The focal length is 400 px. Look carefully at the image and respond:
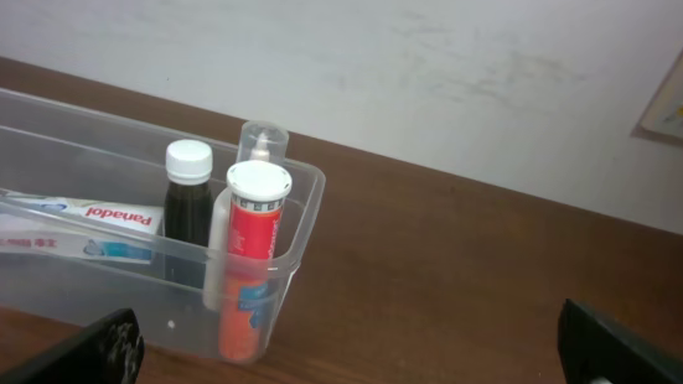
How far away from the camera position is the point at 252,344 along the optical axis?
0.261 metres

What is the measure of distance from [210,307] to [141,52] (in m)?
0.515

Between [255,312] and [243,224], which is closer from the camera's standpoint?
[243,224]

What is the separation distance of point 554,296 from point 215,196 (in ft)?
1.153

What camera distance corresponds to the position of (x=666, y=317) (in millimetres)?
431

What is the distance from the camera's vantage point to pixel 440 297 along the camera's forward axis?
1.240 ft

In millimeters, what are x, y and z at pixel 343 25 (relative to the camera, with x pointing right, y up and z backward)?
(3, 229, -546)

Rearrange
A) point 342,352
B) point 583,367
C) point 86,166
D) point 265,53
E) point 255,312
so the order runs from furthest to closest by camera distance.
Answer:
point 265,53 > point 86,166 > point 342,352 > point 255,312 > point 583,367

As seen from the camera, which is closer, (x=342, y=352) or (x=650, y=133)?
(x=342, y=352)

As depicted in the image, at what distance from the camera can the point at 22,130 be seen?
0.331m

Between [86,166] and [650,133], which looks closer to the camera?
[86,166]

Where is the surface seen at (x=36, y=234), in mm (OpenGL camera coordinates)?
(-173, -24, -223)

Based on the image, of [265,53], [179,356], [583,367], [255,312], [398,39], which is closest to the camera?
[583,367]

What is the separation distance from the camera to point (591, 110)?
0.552 meters

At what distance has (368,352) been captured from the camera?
1.002ft

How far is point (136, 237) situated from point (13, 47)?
0.646 meters

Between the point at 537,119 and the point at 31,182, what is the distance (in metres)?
0.603

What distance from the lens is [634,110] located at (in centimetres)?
54.4

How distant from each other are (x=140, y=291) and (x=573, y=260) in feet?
1.542

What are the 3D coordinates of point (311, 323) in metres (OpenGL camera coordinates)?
(-0.024, -0.103, -0.317)

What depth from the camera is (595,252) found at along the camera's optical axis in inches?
20.38

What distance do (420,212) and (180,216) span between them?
1.015 ft

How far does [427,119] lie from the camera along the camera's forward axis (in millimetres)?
591
